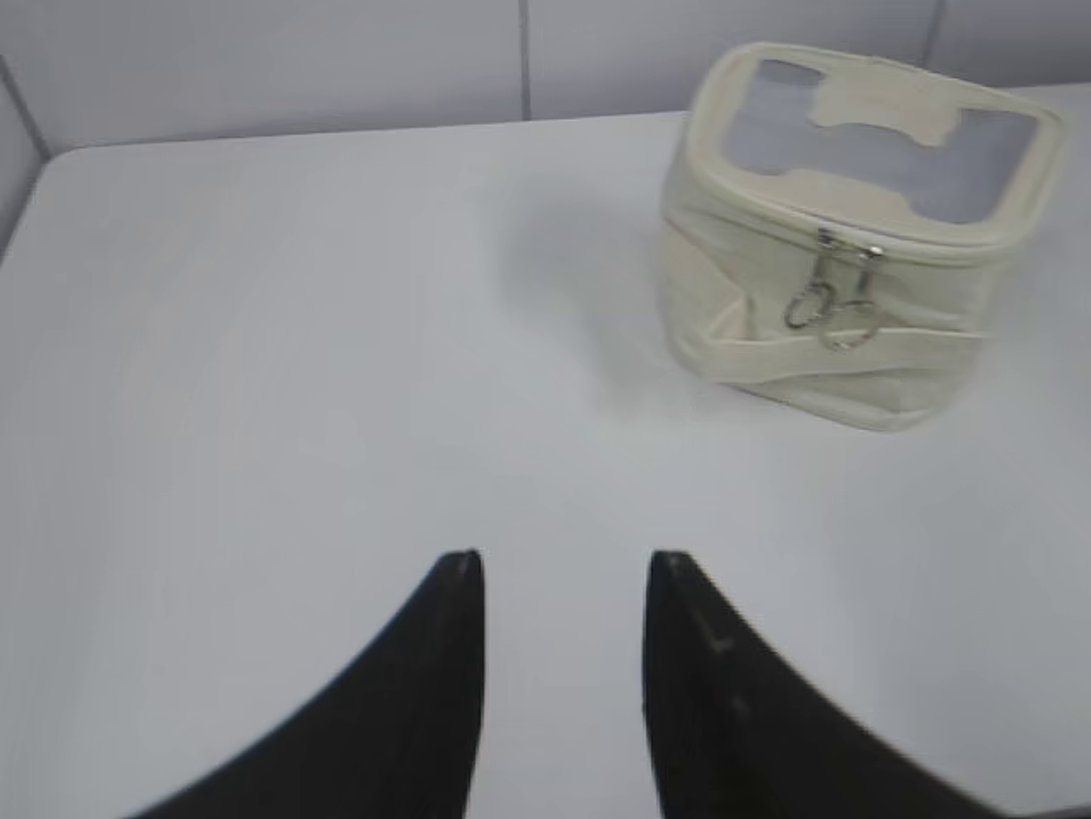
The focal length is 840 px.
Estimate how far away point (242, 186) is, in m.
0.630
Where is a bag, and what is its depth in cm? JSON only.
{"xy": [854, 200], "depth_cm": 39.2}
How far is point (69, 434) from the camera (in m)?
0.461
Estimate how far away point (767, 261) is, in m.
0.407
